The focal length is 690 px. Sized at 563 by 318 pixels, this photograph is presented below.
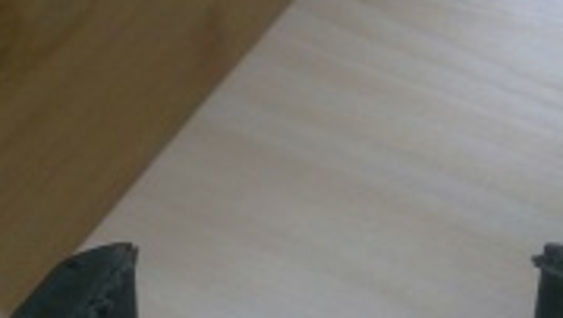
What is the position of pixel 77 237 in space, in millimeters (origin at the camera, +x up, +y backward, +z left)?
(-19, -159, 48)

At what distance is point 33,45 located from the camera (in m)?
0.128

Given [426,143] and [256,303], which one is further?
[426,143]

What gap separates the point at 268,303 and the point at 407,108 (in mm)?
66

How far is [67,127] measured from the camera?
0.472 ft

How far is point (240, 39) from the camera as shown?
0.630ft

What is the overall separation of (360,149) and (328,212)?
21 mm

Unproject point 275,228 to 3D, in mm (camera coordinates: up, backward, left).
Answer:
(-17, -160, 2)

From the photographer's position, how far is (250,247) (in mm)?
158

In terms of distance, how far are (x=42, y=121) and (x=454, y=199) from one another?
93 millimetres

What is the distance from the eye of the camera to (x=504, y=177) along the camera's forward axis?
0.541ft

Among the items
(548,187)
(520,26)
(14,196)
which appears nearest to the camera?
(14,196)

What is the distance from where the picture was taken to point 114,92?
15.4cm

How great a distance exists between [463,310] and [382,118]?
57mm

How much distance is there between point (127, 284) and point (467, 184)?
0.325 ft

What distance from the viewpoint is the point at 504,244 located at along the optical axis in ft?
0.503

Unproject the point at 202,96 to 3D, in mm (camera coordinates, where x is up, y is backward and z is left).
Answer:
(16, -185, 21)

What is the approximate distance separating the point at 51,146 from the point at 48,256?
2.7cm

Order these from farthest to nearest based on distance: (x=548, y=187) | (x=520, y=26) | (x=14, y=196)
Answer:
(x=520, y=26) > (x=548, y=187) > (x=14, y=196)

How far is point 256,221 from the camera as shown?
16.2 cm

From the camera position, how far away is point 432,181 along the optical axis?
16.6 cm

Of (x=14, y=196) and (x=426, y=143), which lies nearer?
(x=14, y=196)
